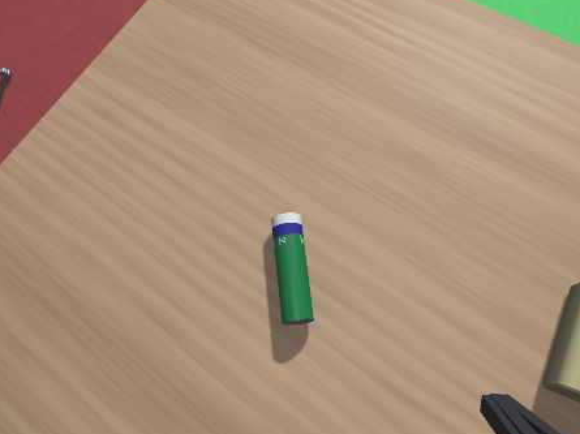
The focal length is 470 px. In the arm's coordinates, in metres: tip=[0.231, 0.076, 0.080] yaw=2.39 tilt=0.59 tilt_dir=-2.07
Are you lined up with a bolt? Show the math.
Bolt: pixel (4, 76)
Spot straight below the gripper: (290, 392)
Gap right in the image ≈ -0.173 m
Gap up in the image ≈ 0.181 m
Image right, in the arm's axes = (cos(yaw), sin(yaw)) = (cos(2.39), sin(2.39)) = (-0.731, 0.683)
Image up, in the arm's axes = (-sin(yaw), cos(yaw)) = (-0.683, -0.731)
Move = gap right × image right + gap up × image up = -0.173 × (-0.731, 0.683) + 0.181 × (-0.683, -0.731) = (0.003, -0.250) m
New position = tip + move = (0.231, 0.076) + (0.003, -0.250) = (0.234, -0.174) m
Distance to move = √(0.003² + (-0.250)²) = 0.250 m
Lined up (within 0.02 m)? 0.250 ≥ 0.02, so no
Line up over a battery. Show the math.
Battery: pixel (292, 269)
Spot straight below the gripper: (290, 392)
Gap right in the image ≈ 0.003 m
Gap up in the image ≈ 0.052 m
Image right, in the arm's axes = (cos(yaw), sin(yaw)) = (cos(2.39), sin(2.39)) = (-0.731, 0.683)
Image up, in the arm's axes = (-sin(yaw), cos(yaw)) = (-0.683, -0.731)
Move = gap right × image right + gap up × image up = 0.003 × (-0.731, 0.683) + 0.052 × (-0.683, -0.731) = (-0.038, -0.036) m
New position = tip + move = (0.231, 0.076) + (-0.038, -0.036) = (0.193, 0.040) m
Distance to move = √((-0.038)² + (-0.036)²) = 0.052 m
Already lined up (within 0.02 m)? 0.052 ≥ 0.02, so no
